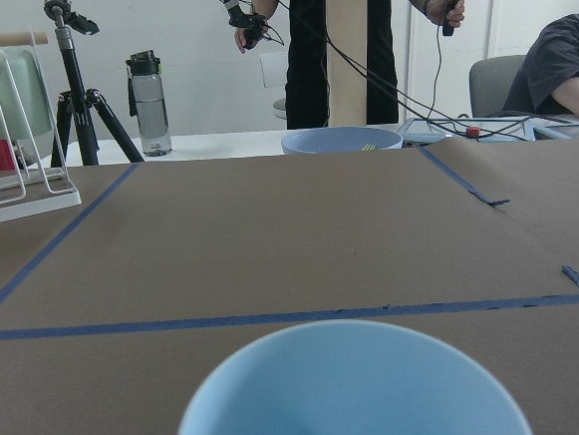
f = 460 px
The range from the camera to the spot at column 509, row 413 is 13.5 centimeters.
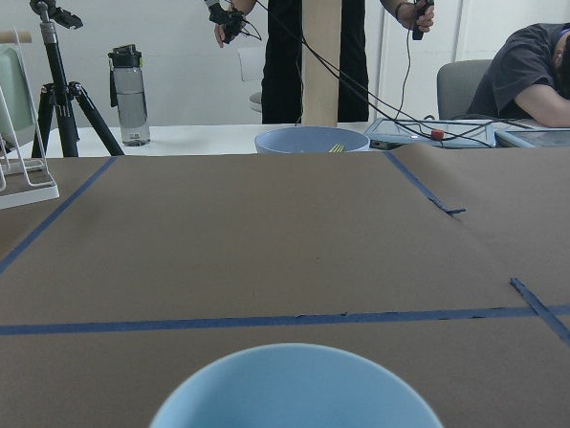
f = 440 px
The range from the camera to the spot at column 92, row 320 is 29.9 centimeters.
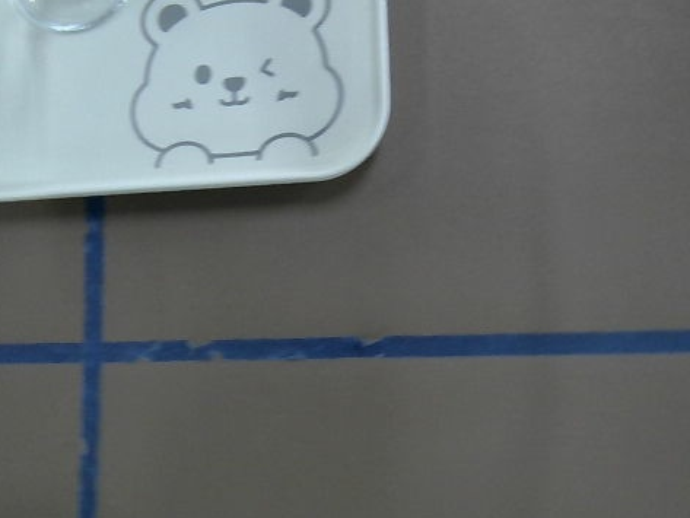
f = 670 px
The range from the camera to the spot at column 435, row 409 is 30.2 centimeters.
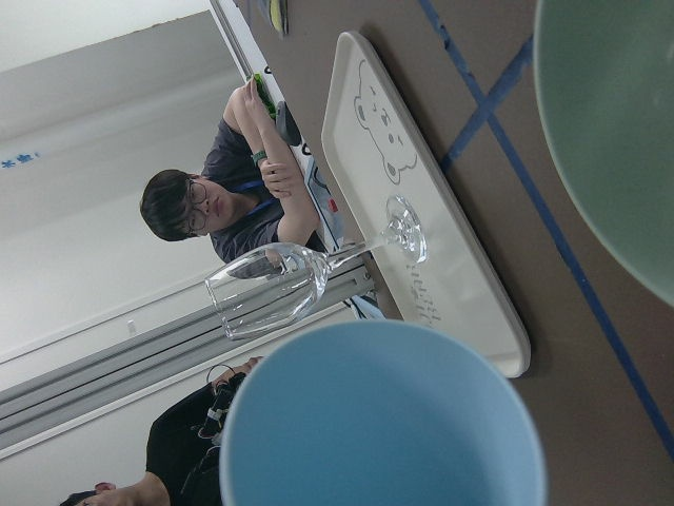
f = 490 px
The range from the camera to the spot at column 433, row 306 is 49.9 centimeters.
